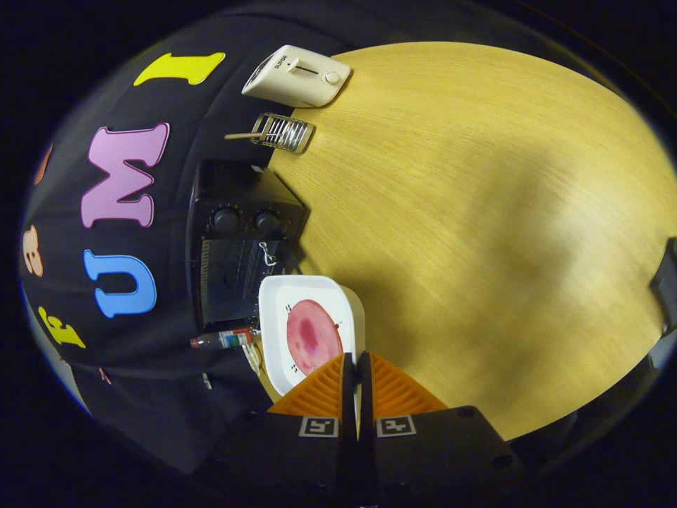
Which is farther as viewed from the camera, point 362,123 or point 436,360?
point 362,123

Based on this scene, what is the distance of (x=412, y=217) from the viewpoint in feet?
0.76

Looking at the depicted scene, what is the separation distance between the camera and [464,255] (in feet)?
0.61

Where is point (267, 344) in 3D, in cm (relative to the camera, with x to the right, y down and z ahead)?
(-8.9, 12.5, 24.7)

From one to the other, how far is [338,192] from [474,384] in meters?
0.33

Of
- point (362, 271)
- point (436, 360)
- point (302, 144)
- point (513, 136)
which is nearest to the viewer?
point (513, 136)

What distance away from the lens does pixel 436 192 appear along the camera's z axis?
0.685 ft

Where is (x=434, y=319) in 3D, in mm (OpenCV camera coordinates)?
(95, 77, 206)

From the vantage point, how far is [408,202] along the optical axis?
0.24 m

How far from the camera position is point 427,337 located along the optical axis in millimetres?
209

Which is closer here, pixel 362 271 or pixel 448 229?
pixel 448 229

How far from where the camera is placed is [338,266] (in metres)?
0.32

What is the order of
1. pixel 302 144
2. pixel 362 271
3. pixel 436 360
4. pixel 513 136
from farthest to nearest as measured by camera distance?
pixel 302 144 → pixel 362 271 → pixel 436 360 → pixel 513 136

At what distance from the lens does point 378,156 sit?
267 millimetres

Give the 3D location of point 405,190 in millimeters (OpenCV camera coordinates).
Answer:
(74, -82, 240)

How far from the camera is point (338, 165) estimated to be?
0.32m

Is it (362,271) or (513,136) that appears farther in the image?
(362,271)

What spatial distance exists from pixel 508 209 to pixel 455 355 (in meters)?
0.17

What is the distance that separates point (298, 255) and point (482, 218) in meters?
0.29

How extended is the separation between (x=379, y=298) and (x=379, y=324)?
3.8cm

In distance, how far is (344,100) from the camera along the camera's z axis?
0.32m

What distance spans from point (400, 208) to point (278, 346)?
0.23m

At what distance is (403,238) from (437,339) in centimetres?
12.9
